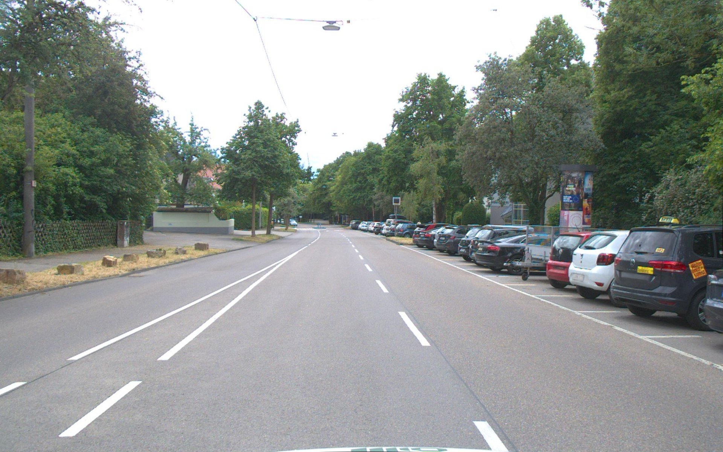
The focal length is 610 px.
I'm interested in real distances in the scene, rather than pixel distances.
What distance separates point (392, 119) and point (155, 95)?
119 ft

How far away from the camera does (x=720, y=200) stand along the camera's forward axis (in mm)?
24712

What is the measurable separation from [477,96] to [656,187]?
9.92 metres

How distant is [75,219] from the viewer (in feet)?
81.2

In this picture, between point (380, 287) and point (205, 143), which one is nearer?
point (380, 287)

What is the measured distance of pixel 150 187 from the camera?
2928cm

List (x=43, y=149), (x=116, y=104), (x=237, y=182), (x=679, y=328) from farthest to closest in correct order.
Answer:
(x=237, y=182) → (x=116, y=104) → (x=43, y=149) → (x=679, y=328)

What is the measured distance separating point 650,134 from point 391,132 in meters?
33.8

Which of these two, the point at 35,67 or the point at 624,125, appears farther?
the point at 624,125

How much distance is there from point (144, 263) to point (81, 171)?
21.2ft

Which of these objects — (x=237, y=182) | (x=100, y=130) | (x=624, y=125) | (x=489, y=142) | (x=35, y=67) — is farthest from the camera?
(x=237, y=182)

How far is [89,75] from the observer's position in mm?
13399

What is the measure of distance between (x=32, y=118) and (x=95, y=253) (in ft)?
19.7

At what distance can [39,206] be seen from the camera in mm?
21381

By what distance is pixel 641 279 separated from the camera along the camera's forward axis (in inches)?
407

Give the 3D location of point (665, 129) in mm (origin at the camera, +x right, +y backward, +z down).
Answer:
(15375, -31374, -4593)

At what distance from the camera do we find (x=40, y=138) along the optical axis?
21.8 metres

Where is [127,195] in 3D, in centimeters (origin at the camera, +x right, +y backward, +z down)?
(-1068, -2711, -114)

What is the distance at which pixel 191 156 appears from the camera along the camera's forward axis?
2131 inches

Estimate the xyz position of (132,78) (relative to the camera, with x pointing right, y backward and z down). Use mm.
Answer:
(-9948, -25769, -5815)

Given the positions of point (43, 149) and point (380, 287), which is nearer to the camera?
point (380, 287)

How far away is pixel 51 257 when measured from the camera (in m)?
20.7

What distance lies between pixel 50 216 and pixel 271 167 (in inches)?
886
